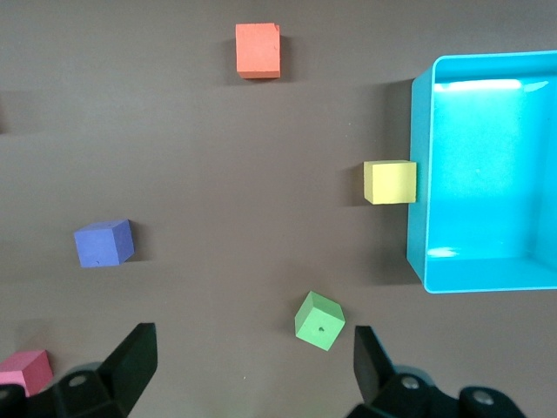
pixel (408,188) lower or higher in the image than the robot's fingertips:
Higher.
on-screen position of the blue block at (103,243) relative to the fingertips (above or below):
Above.
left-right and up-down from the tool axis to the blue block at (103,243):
26.3 centimetres to the left; 3.3 centimetres down.
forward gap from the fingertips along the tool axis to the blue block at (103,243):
35.9 centimetres.
